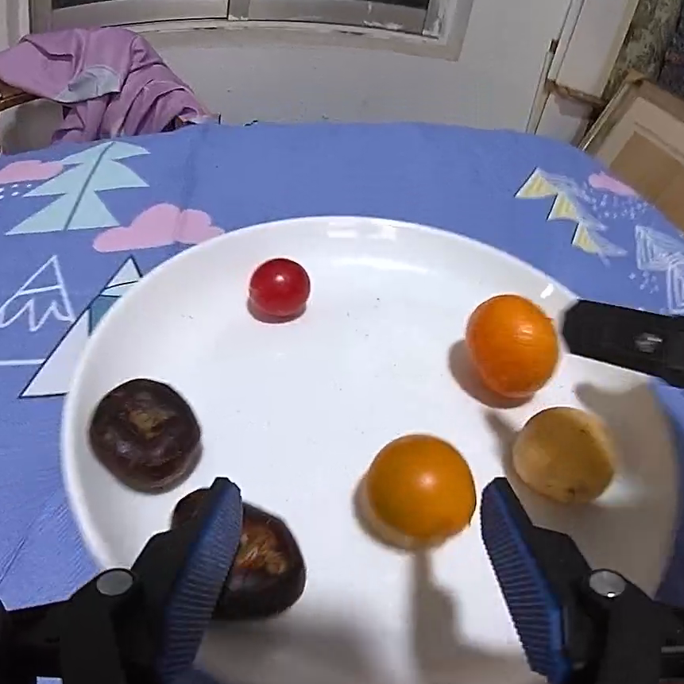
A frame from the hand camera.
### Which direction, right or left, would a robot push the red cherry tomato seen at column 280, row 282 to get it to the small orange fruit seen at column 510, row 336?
Right

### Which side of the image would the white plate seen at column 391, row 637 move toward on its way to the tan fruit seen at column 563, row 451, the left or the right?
Right

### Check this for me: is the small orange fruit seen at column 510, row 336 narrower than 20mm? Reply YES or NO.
NO

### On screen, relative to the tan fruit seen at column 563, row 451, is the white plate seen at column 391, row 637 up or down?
Down

